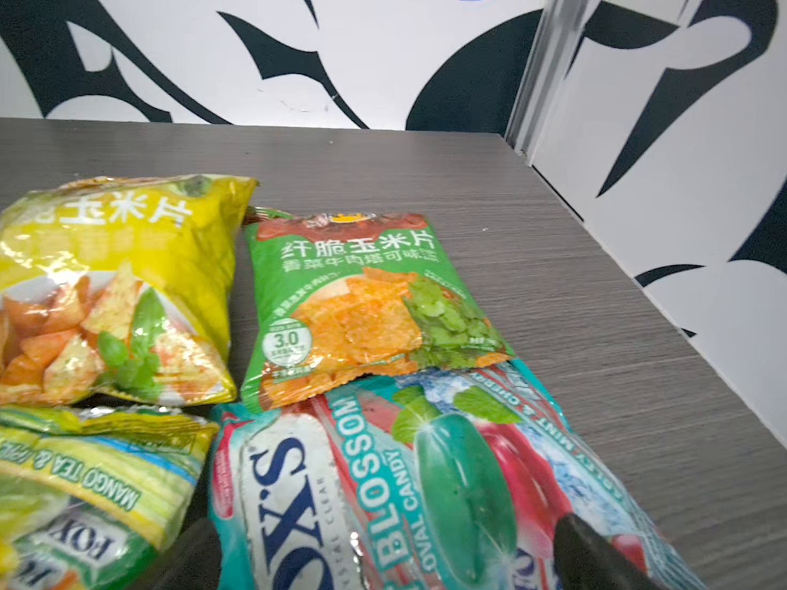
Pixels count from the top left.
Vertical misalignment, gripper frame, to the green chip packet at (x=359, y=295): how much and which way (cm)? Return JSON. Positive means up.
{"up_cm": 2.1}
Vertical misalignment, gripper frame, to the yellow chip packet at (x=109, y=290): how much and which way (cm)? Return JSON. Positive means up.
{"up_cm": 2.9}
So is the green chip packet at (x=359, y=295) left of the fingers, or right of them? Return JSON.
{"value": "left"}
Is the yellow chip packet at (x=109, y=290) on the gripper's right or left side? Return JSON.
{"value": "left"}
Ignoring left-right and up-down, how far ahead of the fingers along the approach axis is the green chip packet at (x=359, y=295) (cm)? Return JSON.
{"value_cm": 9.8}
What is the projected distance from the fingertips to the yellow chip packet at (x=109, y=290) along the approach direction (cm)? Return JSON.
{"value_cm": 8.8}
What's the distance between the gripper's fingertips and the teal packet at (x=380, y=478) (cm)? Return JSON.
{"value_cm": 3.0}
Distance from the jaw tips to the mango tea packet at (x=63, y=484) along the approach axis (cm)? Return JSON.
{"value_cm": 2.4}
